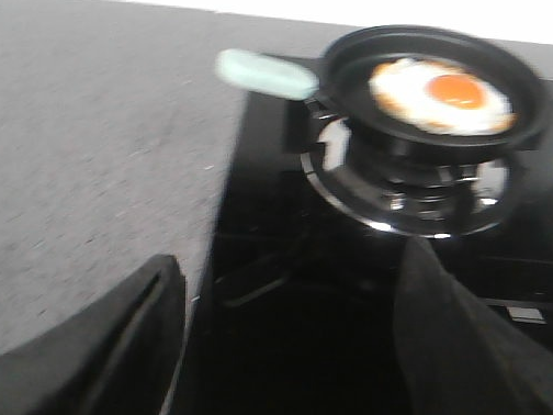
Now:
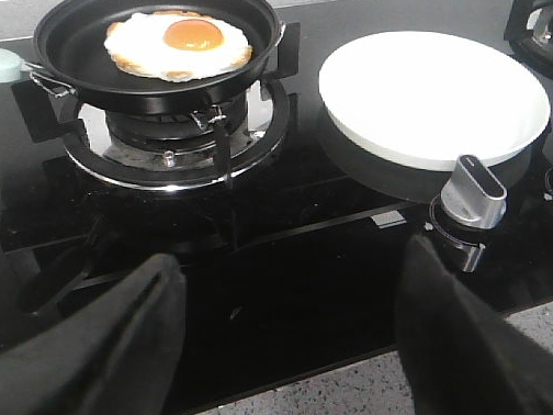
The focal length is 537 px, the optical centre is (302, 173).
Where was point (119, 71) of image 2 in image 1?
[376, 109]
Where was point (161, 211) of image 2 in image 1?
[380, 250]
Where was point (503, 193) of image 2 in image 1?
out of view
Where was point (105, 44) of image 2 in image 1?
[372, 81]
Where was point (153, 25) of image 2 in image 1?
[420, 73]
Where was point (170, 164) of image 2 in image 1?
[396, 206]
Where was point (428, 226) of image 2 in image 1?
out of view
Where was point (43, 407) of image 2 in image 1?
on the gripper
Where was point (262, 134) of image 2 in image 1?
[493, 202]
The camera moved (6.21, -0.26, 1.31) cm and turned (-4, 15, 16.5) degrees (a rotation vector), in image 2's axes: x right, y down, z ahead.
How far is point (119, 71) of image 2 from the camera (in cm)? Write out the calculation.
Match in image 1: (376, 109)
Lens distortion: small
With the camera's turn undone = (376, 109) rotated by (4, -15, -16.5) degrees = (209, 72)
Disparity in x = 209 − 119 = 90 px
Pixels from centre = 209 − 302 = -93 px
Depth = (focal length × move right − pixels from centre × move ahead) / disparity = (537 × 6.21 − (-93) × 1.31) / 90 = (3334.77 − (-121.83)) / 90 = 3456.6 / 90 = 38.4 cm
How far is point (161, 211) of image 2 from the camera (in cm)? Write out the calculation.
Match in image 1: (380, 250)
Lens distortion: small
With the camera's turn undone = (380, 250) rotated by (4, -15, -16.5) degrees = (253, 207)
Disparity in x = 253 − 161 = 92 px
Pixels from centre = 253 − 302 = -49 px
Depth = (focal length × move right − pixels from centre × move ahead) / disparity = (537 × 6.21 − (-49) × 1.31) / 92 = (3334.77 − (-64.19)) / 92 = 3398.96 / 92 = 36.9 cm
